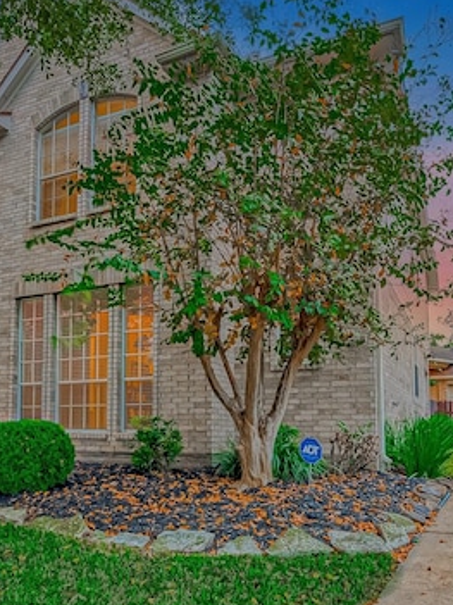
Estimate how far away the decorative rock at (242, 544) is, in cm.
526.8
